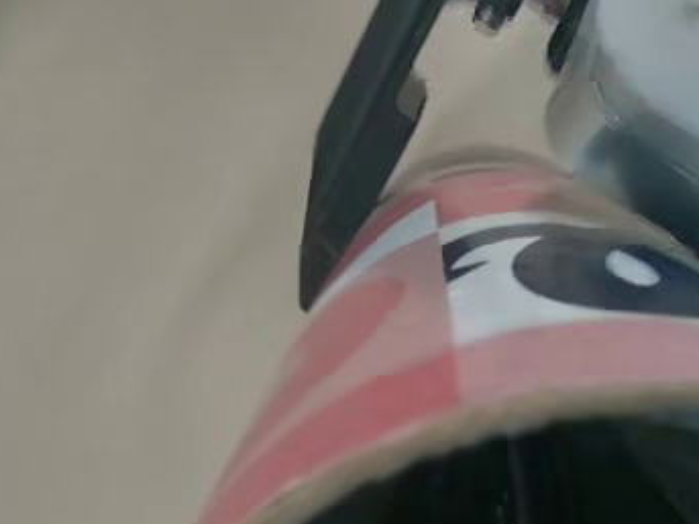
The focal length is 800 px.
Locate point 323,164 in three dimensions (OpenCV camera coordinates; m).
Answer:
(-0.004, -0.018, 0.153)

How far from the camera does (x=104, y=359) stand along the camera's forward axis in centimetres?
17.0

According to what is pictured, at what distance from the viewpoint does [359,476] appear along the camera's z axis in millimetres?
48

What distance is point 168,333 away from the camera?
0.17m

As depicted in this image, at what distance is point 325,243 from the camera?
0.524 ft

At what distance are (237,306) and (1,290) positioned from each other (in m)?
0.05

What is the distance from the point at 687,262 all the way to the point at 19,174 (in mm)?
141

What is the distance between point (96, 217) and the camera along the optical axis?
0.574ft

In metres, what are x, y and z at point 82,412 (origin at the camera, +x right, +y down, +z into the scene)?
(-0.054, 0.031, 0.167)

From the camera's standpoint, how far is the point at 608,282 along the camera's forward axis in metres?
0.07

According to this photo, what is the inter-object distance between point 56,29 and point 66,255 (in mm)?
48

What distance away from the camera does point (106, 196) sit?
0.578 ft

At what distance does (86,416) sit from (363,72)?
88mm

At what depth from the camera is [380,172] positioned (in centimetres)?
15.1

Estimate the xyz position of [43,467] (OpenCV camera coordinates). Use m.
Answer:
(-0.060, 0.041, 0.163)

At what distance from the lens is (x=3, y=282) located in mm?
168
